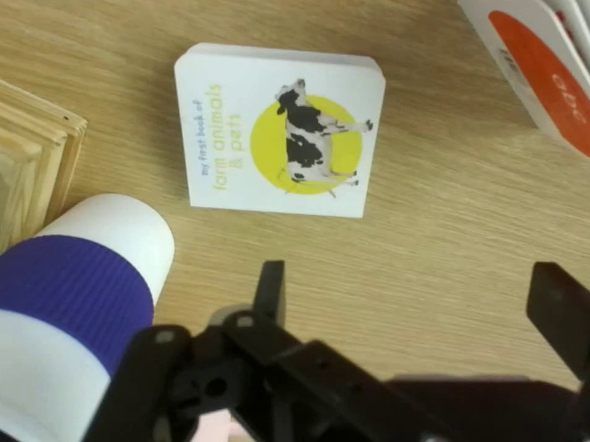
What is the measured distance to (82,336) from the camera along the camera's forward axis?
7.12 inches

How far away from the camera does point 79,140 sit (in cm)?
26.0

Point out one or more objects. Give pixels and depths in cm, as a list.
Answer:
- cow [306,151]: 23.7 cm

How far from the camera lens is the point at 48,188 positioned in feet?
0.81

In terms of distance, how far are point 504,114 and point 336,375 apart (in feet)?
0.70

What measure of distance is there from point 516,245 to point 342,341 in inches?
5.46

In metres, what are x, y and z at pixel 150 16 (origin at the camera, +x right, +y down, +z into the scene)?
(-0.072, -0.103, 0.232)

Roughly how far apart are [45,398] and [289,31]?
0.628 ft

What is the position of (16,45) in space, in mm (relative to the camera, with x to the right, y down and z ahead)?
(-142, -91, 243)

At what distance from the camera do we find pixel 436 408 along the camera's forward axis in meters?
0.08

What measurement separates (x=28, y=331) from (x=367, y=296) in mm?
203

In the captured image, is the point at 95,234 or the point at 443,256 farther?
the point at 443,256

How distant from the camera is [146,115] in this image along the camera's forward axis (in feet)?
0.84

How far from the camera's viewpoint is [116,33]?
23.7cm

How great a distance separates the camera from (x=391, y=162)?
262 millimetres

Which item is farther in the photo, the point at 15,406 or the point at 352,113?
the point at 352,113

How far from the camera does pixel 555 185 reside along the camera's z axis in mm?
265

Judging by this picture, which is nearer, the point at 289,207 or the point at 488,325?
the point at 289,207
